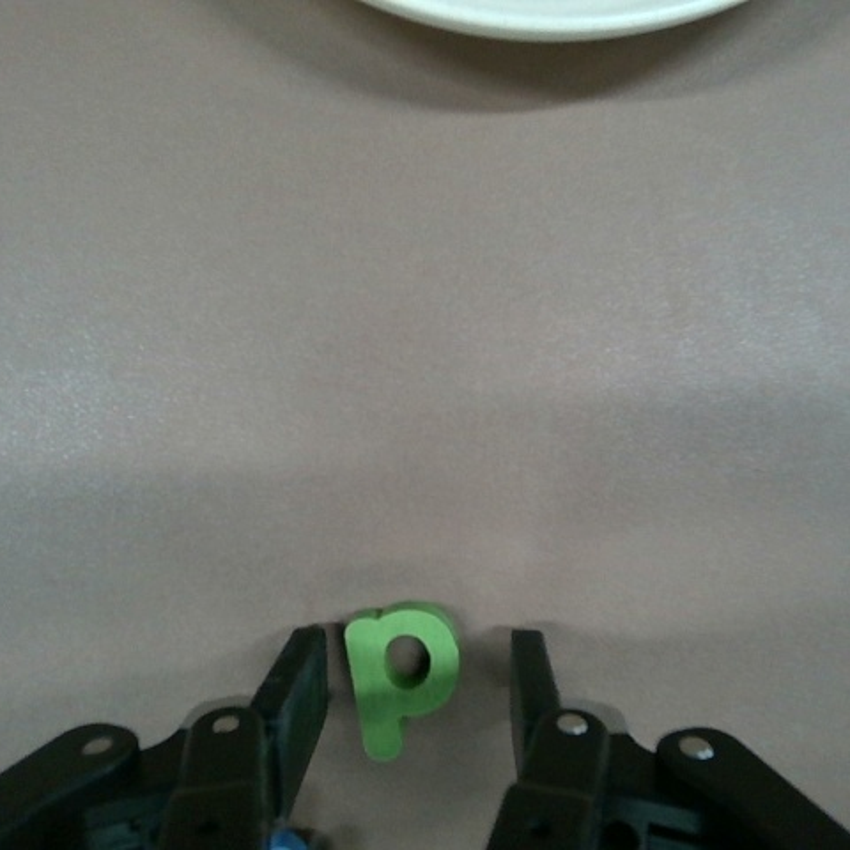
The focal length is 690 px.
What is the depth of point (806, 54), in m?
0.16
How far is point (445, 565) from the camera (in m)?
0.16
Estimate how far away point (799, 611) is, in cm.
16.2
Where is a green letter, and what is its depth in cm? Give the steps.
Position in the image: (388, 698)
Edges: (355, 688), (458, 669)
Size in pixels = sqrt((458 - 355)^2 + (688 - 669)^2) = 105 px
Physical size ≈ 2.3 cm
Distance = focal length * physical size / size in pixels = 690 * 2.3 / 105 = 15.1 cm
